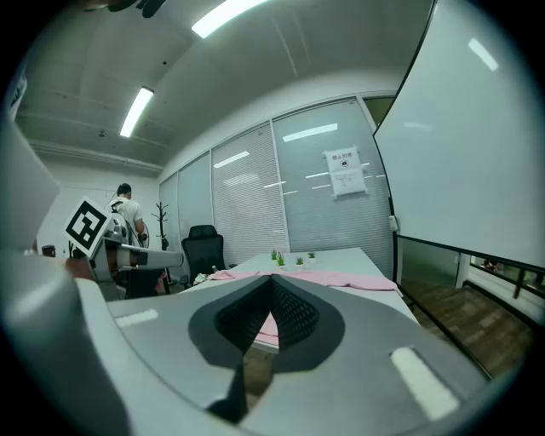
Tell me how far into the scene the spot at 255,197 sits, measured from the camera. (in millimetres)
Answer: about 1522 mm
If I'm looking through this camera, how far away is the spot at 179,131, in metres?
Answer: about 2.469 m
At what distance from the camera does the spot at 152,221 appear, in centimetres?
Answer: about 248.5 cm
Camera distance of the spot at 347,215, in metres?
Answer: about 1.128 m
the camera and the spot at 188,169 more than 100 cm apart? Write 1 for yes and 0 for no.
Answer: 1
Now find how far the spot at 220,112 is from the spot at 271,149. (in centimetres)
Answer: about 144.2 cm
